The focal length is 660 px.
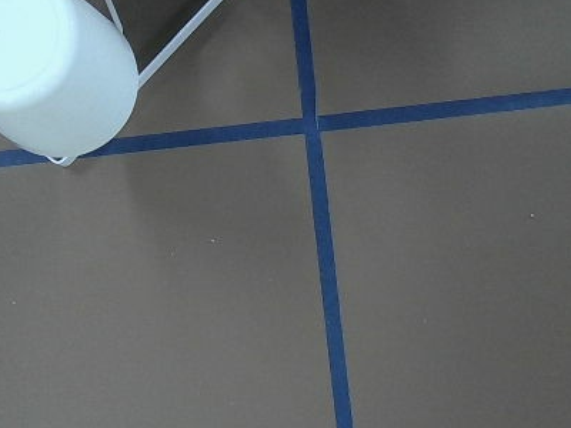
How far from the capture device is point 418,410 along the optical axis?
0.404 m

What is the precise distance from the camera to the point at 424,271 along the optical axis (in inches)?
16.06

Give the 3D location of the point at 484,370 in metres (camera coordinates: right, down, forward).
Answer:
(0.120, 0.095, 0.406)

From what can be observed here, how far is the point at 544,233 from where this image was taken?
0.411 metres

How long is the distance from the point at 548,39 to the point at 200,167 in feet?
0.738

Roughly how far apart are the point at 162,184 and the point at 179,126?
0.123 ft

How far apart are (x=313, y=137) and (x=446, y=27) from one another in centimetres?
10.4

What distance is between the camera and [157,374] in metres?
0.400

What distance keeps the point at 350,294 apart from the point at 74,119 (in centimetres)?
20.3

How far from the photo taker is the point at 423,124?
0.412m

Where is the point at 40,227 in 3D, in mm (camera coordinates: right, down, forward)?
(-151, 8, 401)

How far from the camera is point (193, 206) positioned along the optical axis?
405 mm

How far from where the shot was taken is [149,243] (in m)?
0.403

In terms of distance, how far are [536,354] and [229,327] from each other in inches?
7.33

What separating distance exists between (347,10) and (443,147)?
10.2 centimetres

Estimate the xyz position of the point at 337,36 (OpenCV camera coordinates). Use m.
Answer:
(0.031, -0.108, 0.413)

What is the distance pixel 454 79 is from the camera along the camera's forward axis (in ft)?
1.357

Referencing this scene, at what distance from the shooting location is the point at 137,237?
40.3 cm
